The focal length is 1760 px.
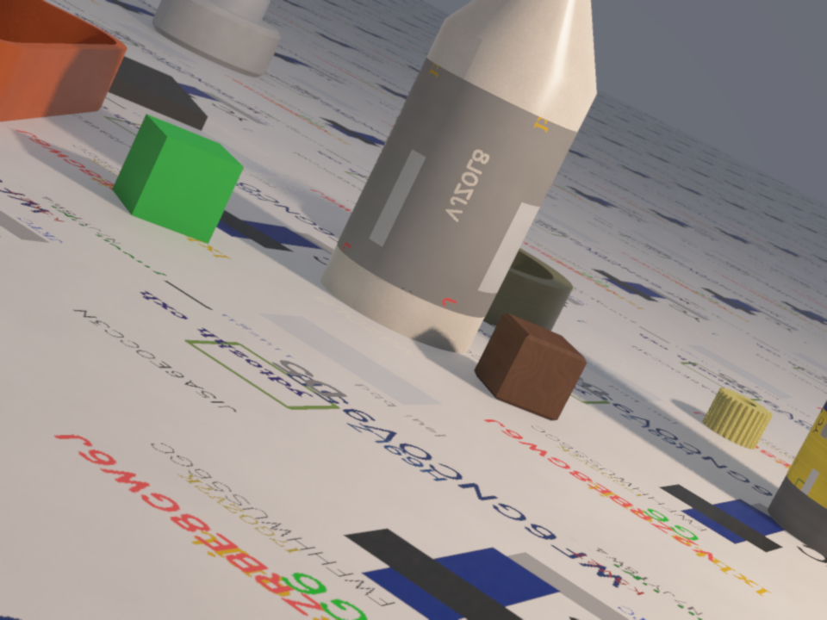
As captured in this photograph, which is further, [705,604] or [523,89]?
[523,89]

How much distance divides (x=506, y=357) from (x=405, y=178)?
7.6 cm

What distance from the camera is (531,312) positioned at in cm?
75.0

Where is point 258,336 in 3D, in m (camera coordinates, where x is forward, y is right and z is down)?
(0.538, -0.047, 0.008)

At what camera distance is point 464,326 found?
64.9 centimetres

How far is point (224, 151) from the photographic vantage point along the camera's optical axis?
640 millimetres

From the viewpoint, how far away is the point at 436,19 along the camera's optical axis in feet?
14.79

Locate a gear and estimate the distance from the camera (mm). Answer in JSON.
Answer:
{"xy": [737, 418], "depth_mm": 744}

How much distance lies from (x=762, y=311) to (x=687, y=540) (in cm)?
80.7

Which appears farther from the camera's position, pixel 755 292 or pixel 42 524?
pixel 755 292

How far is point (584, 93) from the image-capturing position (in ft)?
2.08

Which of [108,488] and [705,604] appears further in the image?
[705,604]

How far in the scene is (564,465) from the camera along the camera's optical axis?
0.56m

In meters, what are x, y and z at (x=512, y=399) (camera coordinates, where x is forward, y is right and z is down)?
(0.610, 0.034, 0.031)

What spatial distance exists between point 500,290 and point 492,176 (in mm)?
118

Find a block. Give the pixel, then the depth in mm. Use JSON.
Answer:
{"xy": [530, 367], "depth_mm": 608}

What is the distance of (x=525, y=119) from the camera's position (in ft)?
2.05

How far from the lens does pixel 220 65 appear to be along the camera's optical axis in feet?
3.92

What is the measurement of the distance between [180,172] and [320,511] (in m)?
0.24
